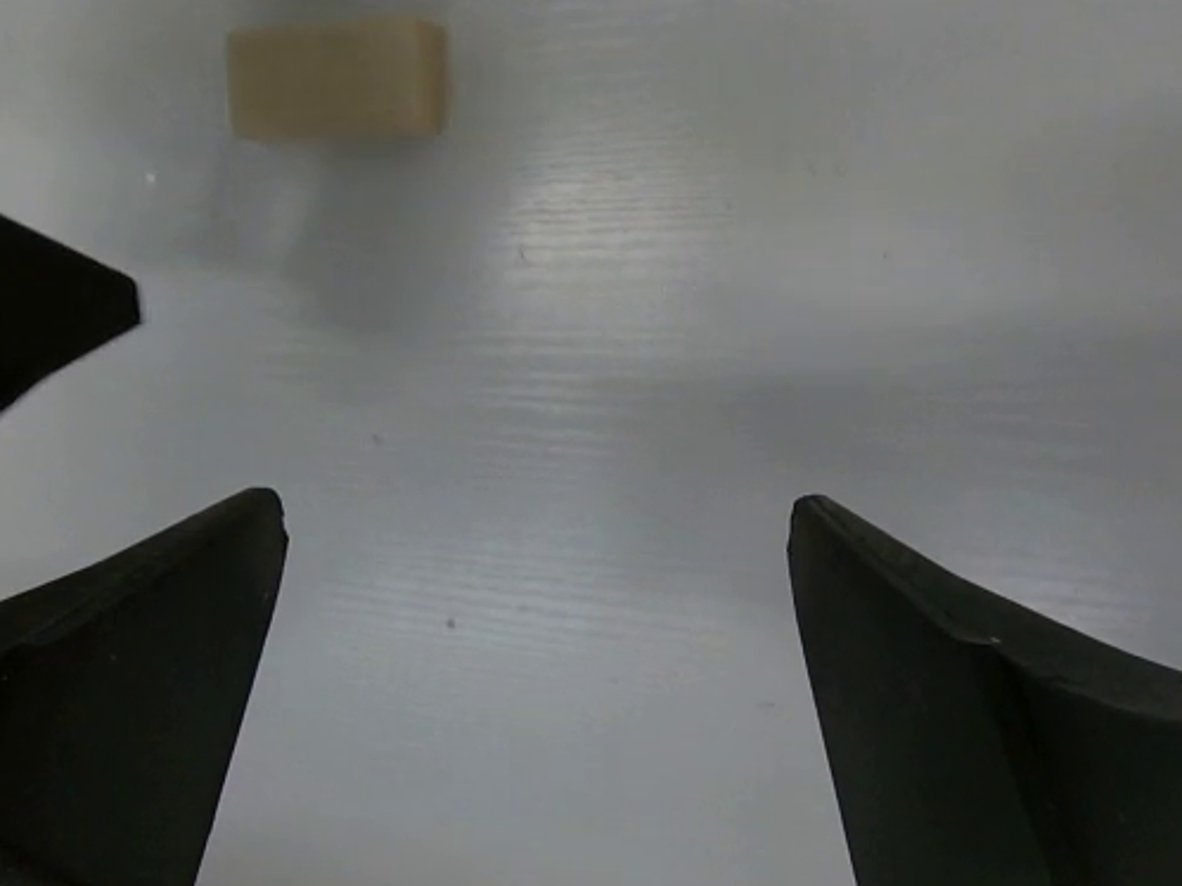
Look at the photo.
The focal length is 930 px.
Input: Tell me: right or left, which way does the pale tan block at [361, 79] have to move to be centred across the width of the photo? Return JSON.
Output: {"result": "right"}
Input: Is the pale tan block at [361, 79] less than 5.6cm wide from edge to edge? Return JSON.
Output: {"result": true}
